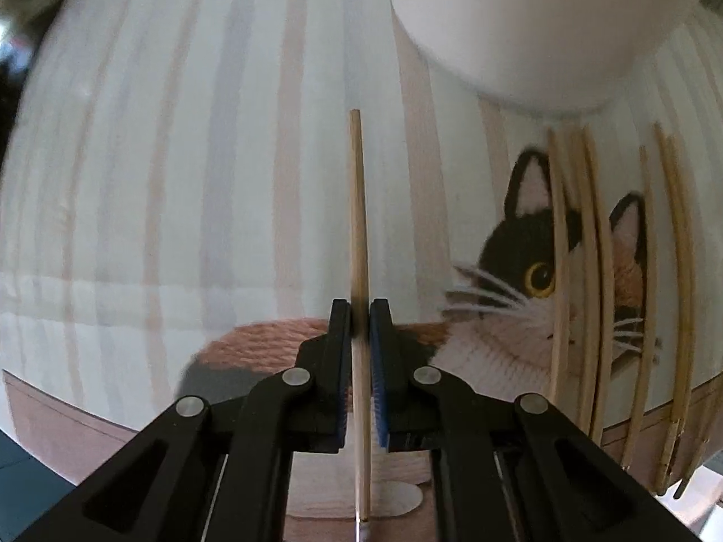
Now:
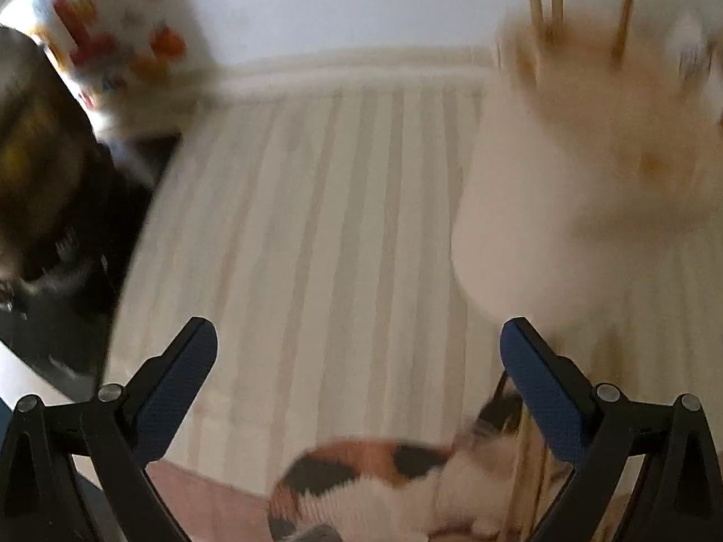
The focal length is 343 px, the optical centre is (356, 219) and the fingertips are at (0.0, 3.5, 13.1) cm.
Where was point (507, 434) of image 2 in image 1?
[535, 296]
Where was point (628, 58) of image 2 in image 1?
out of view
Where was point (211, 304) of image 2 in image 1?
[72, 162]
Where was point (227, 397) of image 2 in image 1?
[90, 284]
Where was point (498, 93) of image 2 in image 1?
out of view
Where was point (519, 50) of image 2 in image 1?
out of view
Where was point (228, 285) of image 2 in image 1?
[90, 129]
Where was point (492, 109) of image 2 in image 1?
out of view
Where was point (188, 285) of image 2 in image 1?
[53, 148]
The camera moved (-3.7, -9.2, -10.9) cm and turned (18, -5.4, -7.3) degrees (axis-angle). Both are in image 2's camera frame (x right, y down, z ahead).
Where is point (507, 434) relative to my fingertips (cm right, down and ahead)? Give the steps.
Same point in image 1: (535, 296)
Lens distortion: too large to triangulate
Estimated depth ≈ 22.4 cm
Right of the camera ≈ 12.5 cm
Down from the camera ≈ 17.8 cm
From the fingertips = (right, down, depth) - fingertips = (12.5, 17.8, 22.4) - (0.0, 3.5, 13.1) = (12.5, 14.3, 9.3) cm
Between the fingers? no
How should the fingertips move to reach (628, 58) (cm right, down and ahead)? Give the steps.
Same point in image 1: out of view, so can't triangulate
Estimated depth ≈ 13.9 cm
Right of the camera ≈ 16.2 cm
Down from the camera ≈ -9.6 cm
From the fingertips = (right, down, depth) - fingertips = (16.2, -9.6, 13.9) - (0.0, 3.5, 13.1) = (16.2, -13.1, 0.8) cm
Between the fingers? no
